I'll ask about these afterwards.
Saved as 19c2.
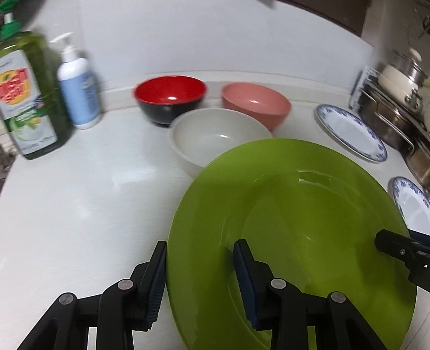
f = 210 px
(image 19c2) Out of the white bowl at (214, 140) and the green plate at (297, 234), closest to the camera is the green plate.
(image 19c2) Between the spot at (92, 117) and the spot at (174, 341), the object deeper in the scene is the spot at (92, 117).
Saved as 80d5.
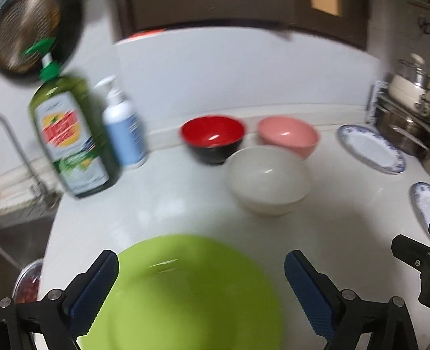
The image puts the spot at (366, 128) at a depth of 0.486 meters.
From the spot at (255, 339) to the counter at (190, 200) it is 0.215 meters.
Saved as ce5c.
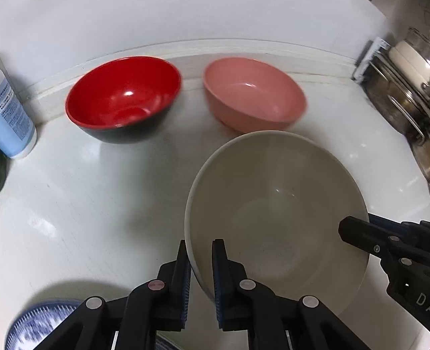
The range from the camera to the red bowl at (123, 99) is 0.216 meters.
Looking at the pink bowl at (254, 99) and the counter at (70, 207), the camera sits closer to the counter.
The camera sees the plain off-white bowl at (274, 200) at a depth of 0.162 meters.
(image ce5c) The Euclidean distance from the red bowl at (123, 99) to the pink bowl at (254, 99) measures 0.165 meters.
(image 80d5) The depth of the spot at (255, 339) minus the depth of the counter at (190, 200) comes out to -0.164 meters.
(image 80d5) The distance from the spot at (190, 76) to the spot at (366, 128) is 0.519 meters.
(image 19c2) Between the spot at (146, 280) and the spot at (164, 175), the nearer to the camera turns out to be the spot at (146, 280).
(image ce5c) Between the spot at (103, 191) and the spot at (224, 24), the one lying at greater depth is the spot at (224, 24).
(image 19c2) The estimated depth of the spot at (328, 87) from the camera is 0.483 meters.
